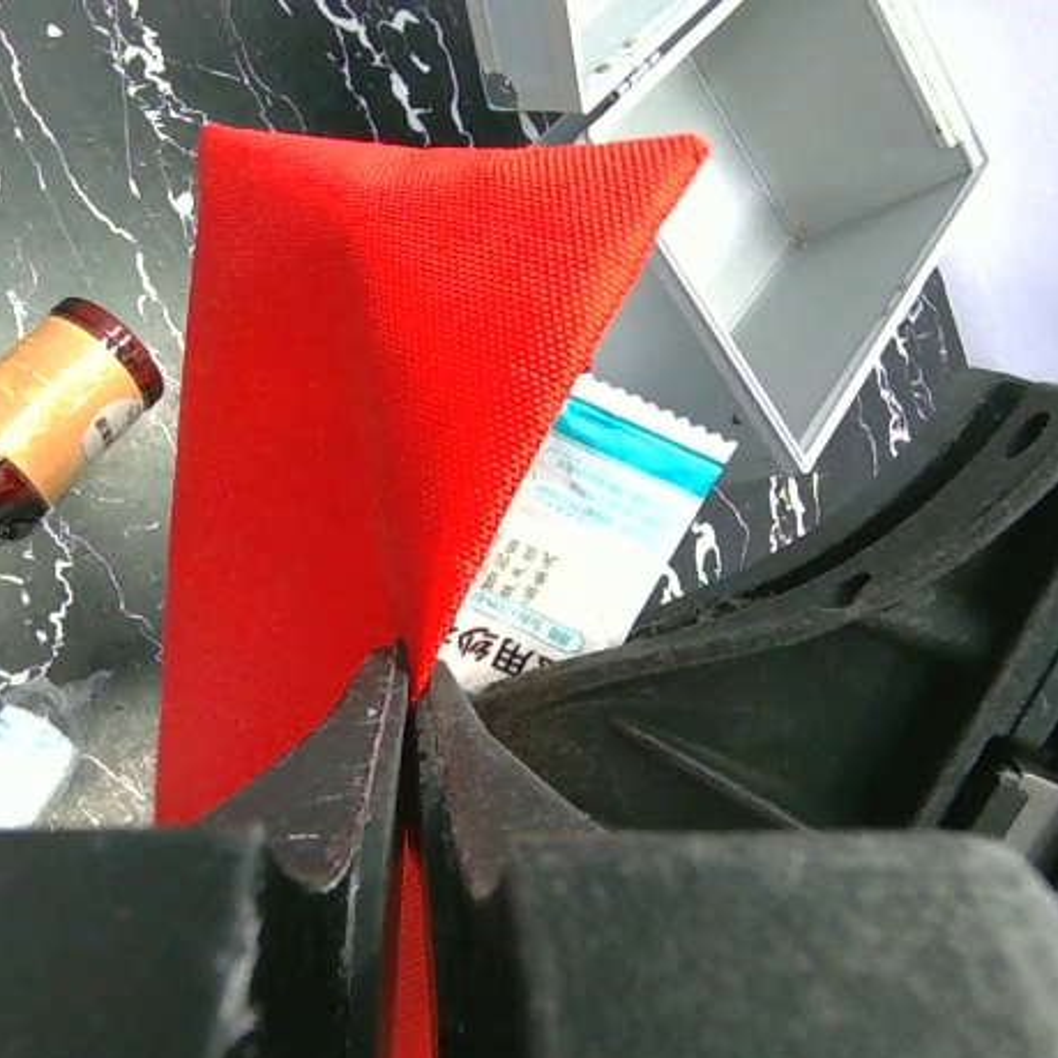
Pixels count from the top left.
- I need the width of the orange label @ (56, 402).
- About 4.6 centimetres.
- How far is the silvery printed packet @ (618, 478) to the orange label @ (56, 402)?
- About 19.5 centimetres.
